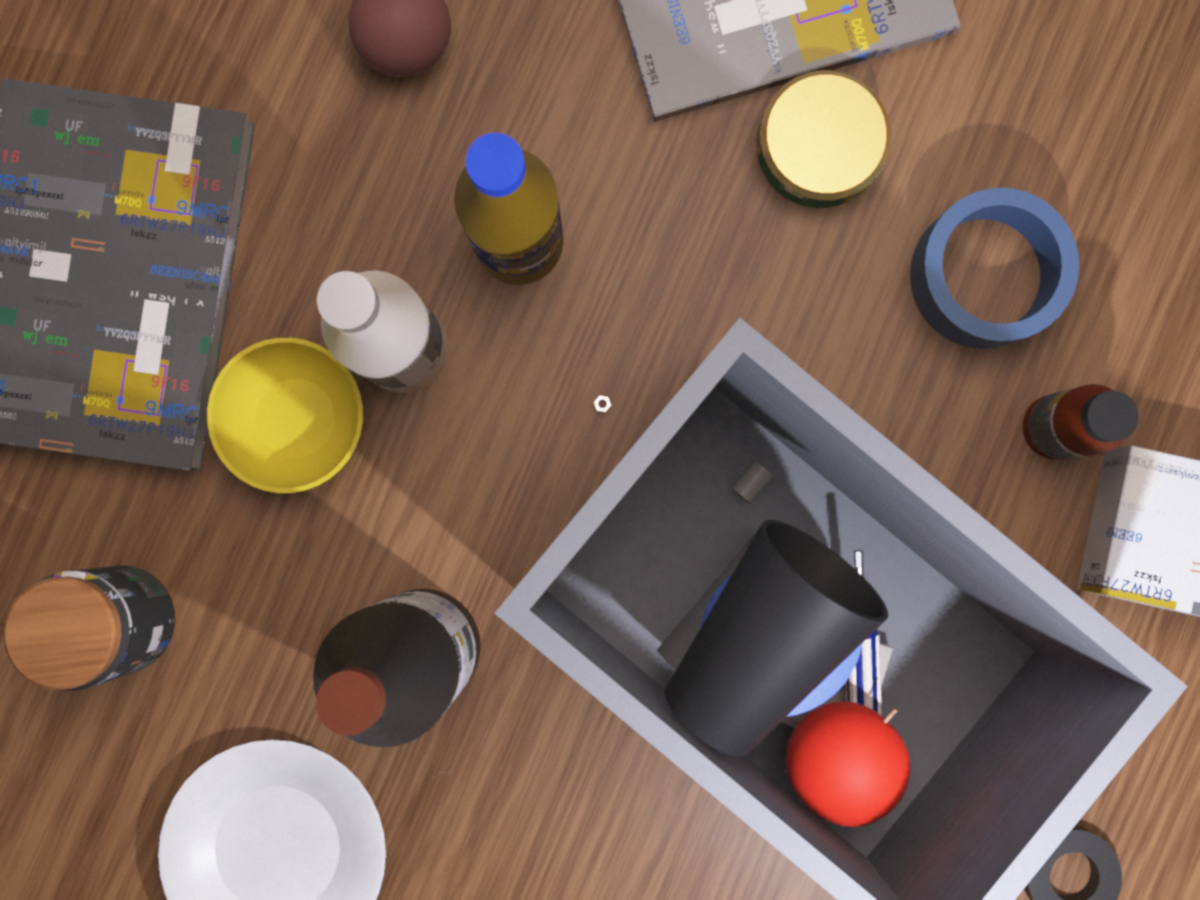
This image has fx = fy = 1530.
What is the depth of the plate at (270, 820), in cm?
98.9
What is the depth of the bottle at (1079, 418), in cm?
92.2
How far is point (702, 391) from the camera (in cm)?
80.0
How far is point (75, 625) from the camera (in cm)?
89.1
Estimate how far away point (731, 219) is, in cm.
102.5
